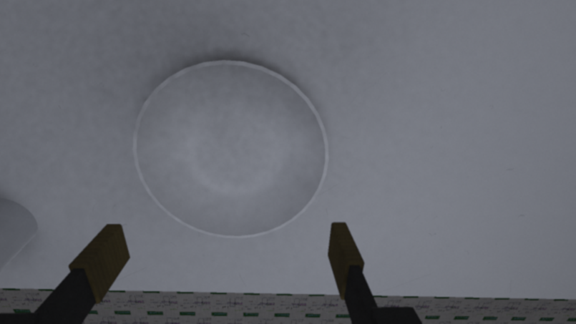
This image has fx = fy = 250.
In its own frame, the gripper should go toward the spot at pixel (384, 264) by 6.7 in right and 6.5 in down.
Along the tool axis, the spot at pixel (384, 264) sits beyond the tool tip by 5.4 in.
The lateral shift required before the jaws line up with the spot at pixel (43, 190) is 8.7 in left.
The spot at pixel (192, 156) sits 5.6 in from the gripper's fingertips.
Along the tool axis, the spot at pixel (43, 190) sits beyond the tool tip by 5.3 in.
